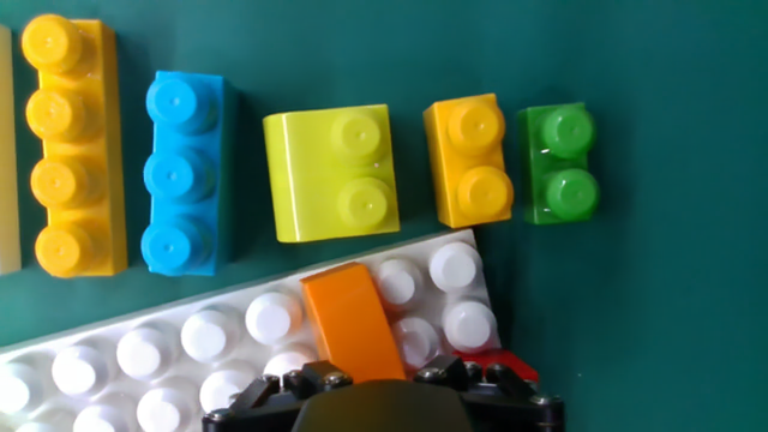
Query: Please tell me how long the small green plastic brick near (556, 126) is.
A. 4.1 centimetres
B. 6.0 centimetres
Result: B
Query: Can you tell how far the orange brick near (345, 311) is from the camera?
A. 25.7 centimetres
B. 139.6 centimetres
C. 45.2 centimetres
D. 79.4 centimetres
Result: A
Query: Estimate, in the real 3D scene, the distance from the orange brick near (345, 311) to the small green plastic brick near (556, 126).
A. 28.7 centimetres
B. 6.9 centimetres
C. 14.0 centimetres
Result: C
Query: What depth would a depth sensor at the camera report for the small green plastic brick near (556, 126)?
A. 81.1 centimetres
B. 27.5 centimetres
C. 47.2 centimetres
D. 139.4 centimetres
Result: B
